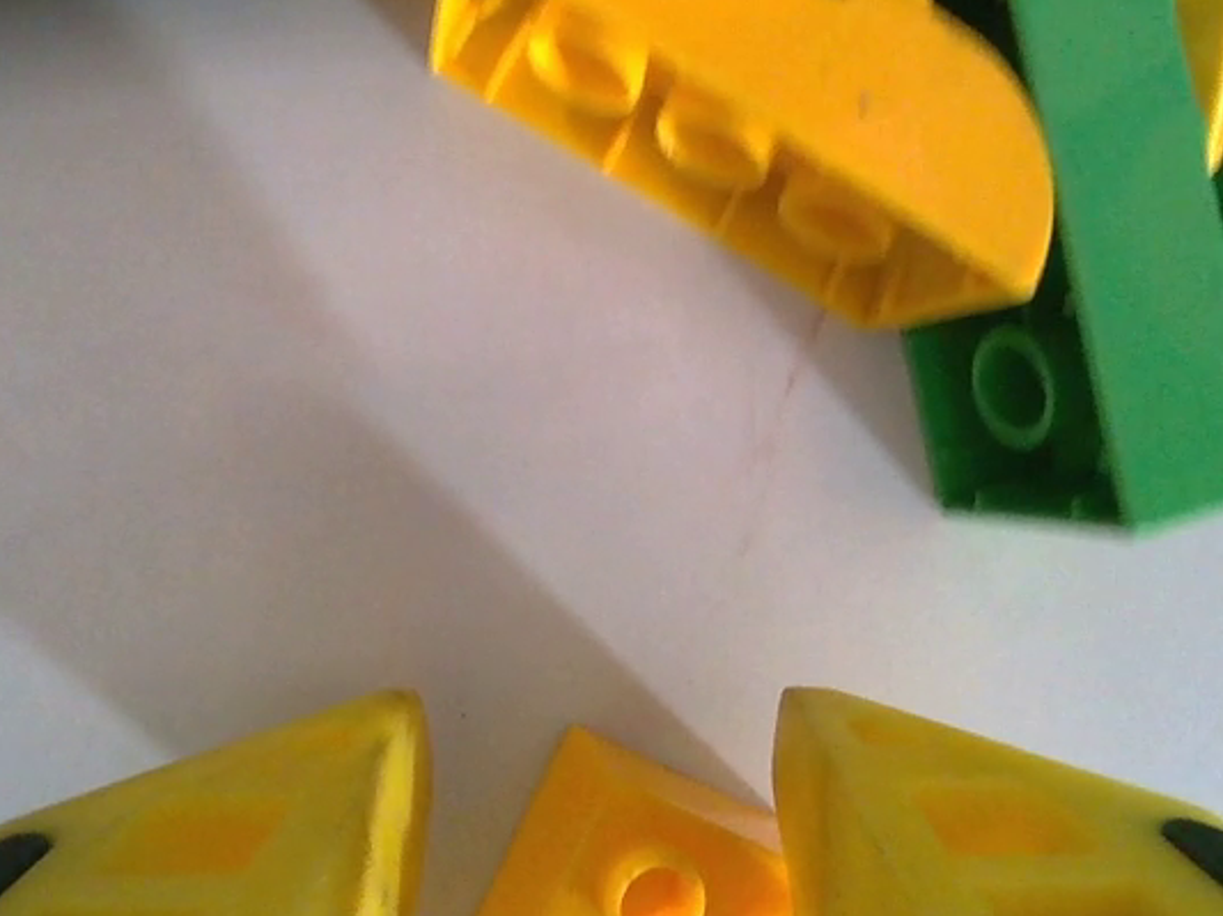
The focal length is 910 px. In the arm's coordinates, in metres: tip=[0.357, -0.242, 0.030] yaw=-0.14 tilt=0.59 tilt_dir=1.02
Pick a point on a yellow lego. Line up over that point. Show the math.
Yellow lego: at (643, 1)
Going straight down, the gripper lands at: (575, 708)
Offset right in the picture ≈ -0.001 m
Offset up in the picture ≈ 0.067 m
Picture right, in the arm's axes = (cos(yaw), sin(yaw)) = (cos(-0.14), sin(-0.14)) = (0.990, -0.140)
Picture up, in the arm's axes = (-sin(yaw), cos(yaw)) = (0.140, 0.990)
Move = offset right * picture right + offset up * picture up = -0.001 * (0.990, -0.140) + 0.067 * (0.140, 0.990) = (0.008, 0.066) m
Target = tip + move = (0.357, -0.242) + (0.008, 0.066) = (0.365, -0.176) m
Distance to move = sqrt(0.008^2 + 0.066^2) = 0.066 m
Lined up already (within 0.02 m)? 0.066 >= 0.02, so no
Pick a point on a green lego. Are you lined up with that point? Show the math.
Green lego: at (1102, 402)
Going straight down, the gripper lands at: (575, 708)
Offset right in the picture ≈ 0.046 m
Offset up in the picture ≈ 0.033 m
Picture right, in the arm's axes = (cos(yaw), sin(yaw)) = (cos(-0.14), sin(-0.14)) = (0.990, -0.140)
Picture up, in the arm's axes = (-sin(yaw), cos(yaw)) = (0.140, 0.990)
Move = offset right * picture right + offset up * picture up = 0.046 * (0.990, -0.140) + 0.033 * (0.140, 0.990) = (0.050, 0.026) m
Target = tip + move = (0.357, -0.242) + (0.050, 0.026) = (0.407, -0.216) m
Distance to move = sqrt(0.050^2 + 0.026^2) = 0.056 m
Lined up (within 0.02 m)? 0.056 >= 0.02, so no
